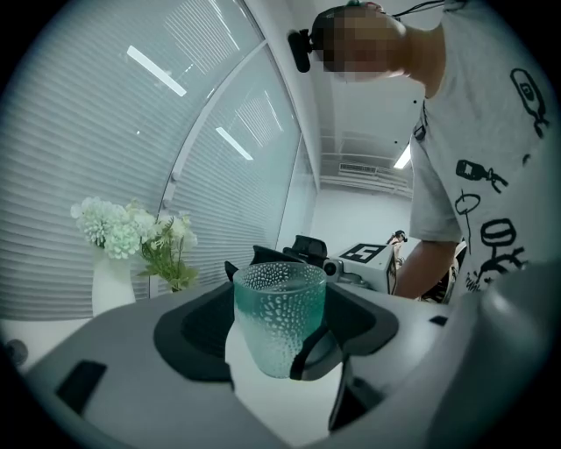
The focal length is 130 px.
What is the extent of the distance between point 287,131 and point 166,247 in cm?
135.4

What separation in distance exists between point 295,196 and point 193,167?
4.527 feet

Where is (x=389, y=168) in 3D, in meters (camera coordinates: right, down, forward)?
(2.894, -1.438, 2.802)

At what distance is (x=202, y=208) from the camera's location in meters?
0.514

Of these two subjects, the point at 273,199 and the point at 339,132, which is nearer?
the point at 273,199

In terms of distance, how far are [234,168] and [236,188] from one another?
10.9cm

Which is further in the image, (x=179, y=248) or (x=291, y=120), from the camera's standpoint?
(x=291, y=120)

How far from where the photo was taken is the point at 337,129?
7.748 ft

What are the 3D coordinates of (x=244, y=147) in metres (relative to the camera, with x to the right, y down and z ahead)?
(-0.211, -0.426, 0.678)

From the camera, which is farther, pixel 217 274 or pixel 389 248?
pixel 217 274

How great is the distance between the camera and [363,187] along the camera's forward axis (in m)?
3.227

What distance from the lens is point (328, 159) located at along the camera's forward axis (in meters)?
3.304

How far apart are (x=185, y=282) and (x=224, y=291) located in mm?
290

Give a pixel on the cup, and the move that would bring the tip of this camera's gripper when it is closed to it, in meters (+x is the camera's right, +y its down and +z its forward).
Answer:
(278, 316), offset (-0.010, 0.004, -0.040)

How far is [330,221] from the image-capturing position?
340.9cm

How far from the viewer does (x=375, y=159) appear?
8.874ft

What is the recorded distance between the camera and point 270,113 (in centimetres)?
83.0

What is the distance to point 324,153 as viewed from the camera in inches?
122.07
